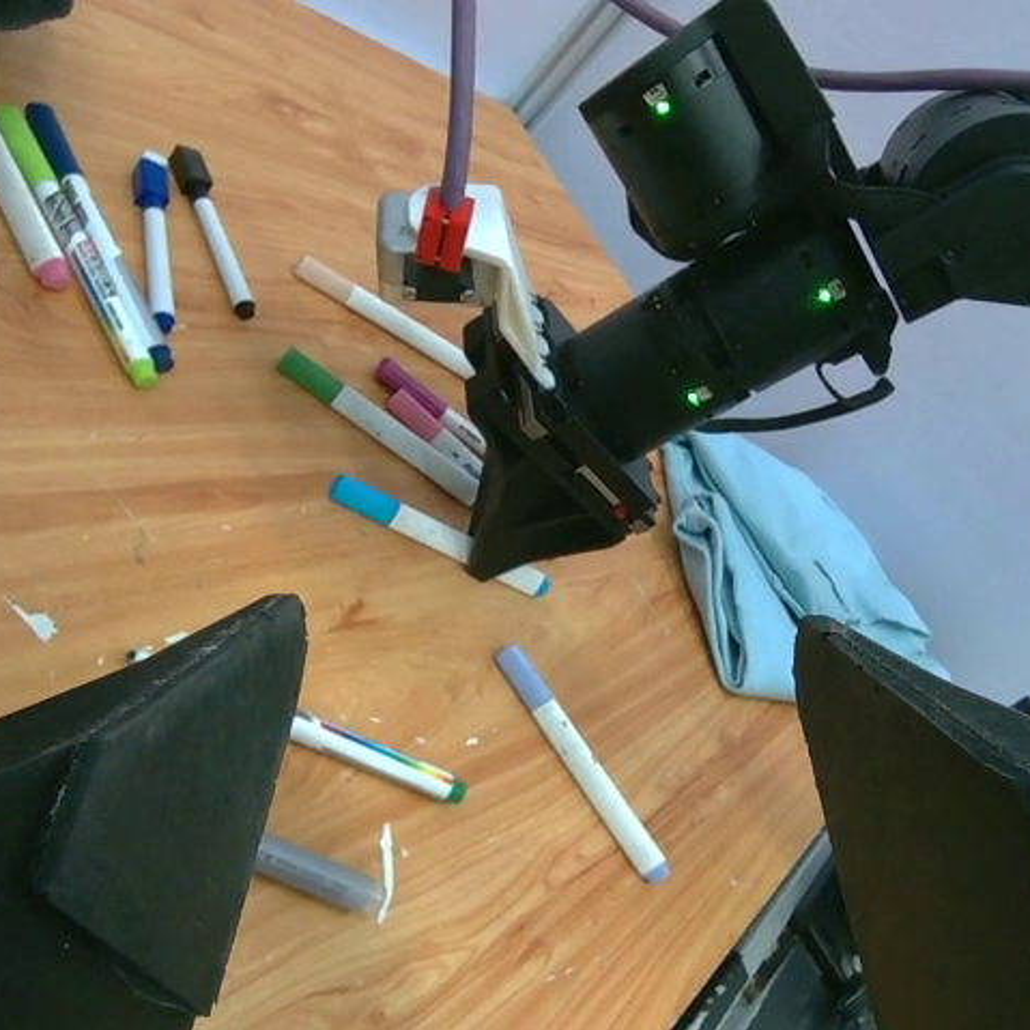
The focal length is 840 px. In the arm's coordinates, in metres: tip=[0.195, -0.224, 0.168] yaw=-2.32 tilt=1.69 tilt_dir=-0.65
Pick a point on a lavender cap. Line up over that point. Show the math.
Lavender cap: pixel (525, 676)
Where the gripper would land: (163, 920)
Gap right in the picture ~ 0.114 m
Gap up in the picture ~ 0.142 m
Picture right, in the arm's axes = (cos(yaw), sin(yaw)) = (cos(-2.32), sin(-2.32)) = (-0.681, -0.732)
Picture up, in the arm's axes = (-sin(yaw), cos(yaw)) = (0.732, -0.681)
Move = gap right * picture right + gap up * picture up = 0.114 * (-0.681, -0.732) + 0.142 * (0.732, -0.681) = (0.026, -0.180) m
Goal = tip + move = (0.195, -0.224) + (0.026, -0.180) = (0.221, -0.404) m
Length of the move = sqrt(0.026**2 + (-0.180)**2) = 0.182 m
Lined up before the move (within 0.02 m)? 0.182 >= 0.02, so no
